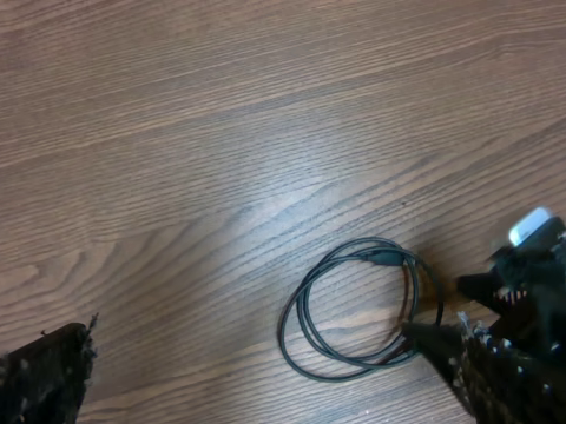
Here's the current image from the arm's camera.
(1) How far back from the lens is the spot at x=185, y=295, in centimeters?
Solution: 33.1 centimeters
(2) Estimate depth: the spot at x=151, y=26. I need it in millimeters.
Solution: 358 millimeters
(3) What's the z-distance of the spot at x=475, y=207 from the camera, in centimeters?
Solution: 37.0 centimeters
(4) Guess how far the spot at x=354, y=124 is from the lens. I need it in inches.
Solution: 14.5 inches
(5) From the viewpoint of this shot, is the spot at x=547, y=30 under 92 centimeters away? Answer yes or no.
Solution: yes
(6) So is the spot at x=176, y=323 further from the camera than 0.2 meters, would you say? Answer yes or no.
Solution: yes
